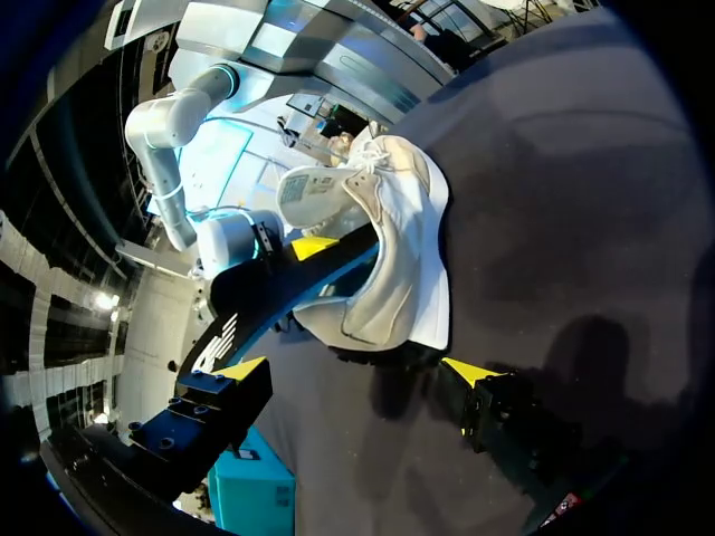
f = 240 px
Q1. Guess how far the spot at pixel <444, 420> is from the lens. Tell me briefly.
A1. Around 15.4 cm.

Q2. what is distance of the spot at pixel <418, 182> to the camera
Tell me briefly.
A2. 20.8 cm or so.

Q3. I'm trying to figure out if the spot at pixel <397, 187> or the spot at pixel <317, 363> is closer to the camera. Which? Tell me briefly.
A3. the spot at pixel <397, 187>

Q4. The spot at pixel <476, 98> or the spot at pixel <526, 165>, farther from camera? Tell me briefly.
A4. Farther: the spot at pixel <476, 98>

